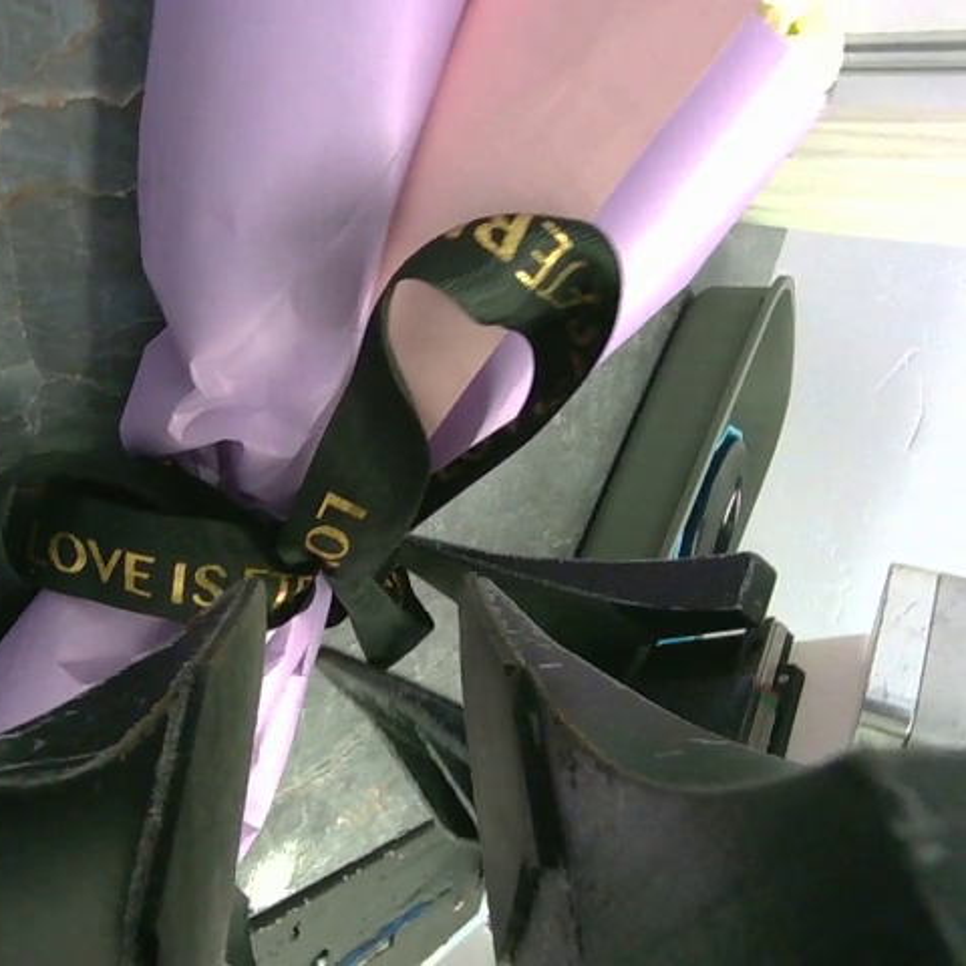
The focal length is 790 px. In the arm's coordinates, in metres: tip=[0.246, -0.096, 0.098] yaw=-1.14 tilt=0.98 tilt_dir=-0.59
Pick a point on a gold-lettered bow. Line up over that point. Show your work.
Gold-lettered bow: at (316, 520)
Spot straight below the gripper: (205, 521)
Offset right in the image ≈ 0.014 m
Offset up in the image ≈ 0.001 m
Image right, in the arm's axes = (cos(yaw), sin(yaw)) = (cos(-1.14), sin(-1.14)) = (0.418, -0.909)
Image up, in the arm's axes = (-sin(yaw), cos(yaw)) = (0.909, 0.418)
Move = offset right * image right + offset up * image up = 0.014 * (0.418, -0.909) + 0.001 * (0.909, 0.418) = (0.007, -0.012) m
Target = tip + move = (0.246, -0.096) + (0.007, -0.012) = (0.253, -0.108) m
Length of the move = sqrt(0.007^2 + (-0.012)^2) = 0.014 m
Lined up already (within 0.02 m)? 0.014 < 0.02, so yes
